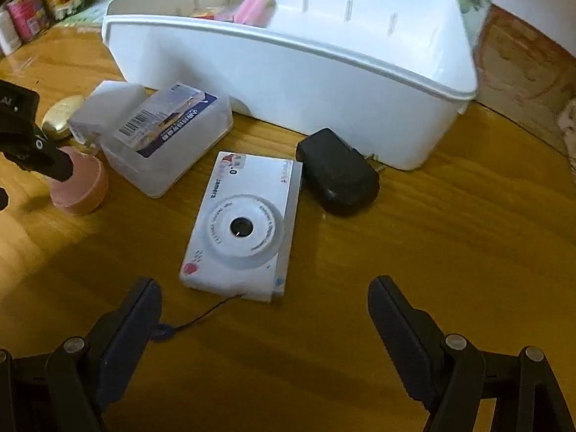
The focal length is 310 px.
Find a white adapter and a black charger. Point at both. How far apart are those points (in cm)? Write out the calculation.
White adapter: at (104, 106), depth ≈ 21.6 cm
Black charger: at (338, 173), depth ≈ 18.4 cm
Difference in the image plane ≈ 18.6 cm
Depth difference = 21.6 - 18.4 = 3.2 cm
Total distance = √(difference in the image plane² + depth difference²) = √(18.6² + 3.2²) = 18.9 cm
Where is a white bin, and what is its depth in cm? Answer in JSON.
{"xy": [311, 87], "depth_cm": 18.4}
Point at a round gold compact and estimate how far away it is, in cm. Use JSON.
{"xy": [62, 111], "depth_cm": 23.7}
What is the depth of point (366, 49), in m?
0.306
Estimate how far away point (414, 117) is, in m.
0.165
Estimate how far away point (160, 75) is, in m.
0.242
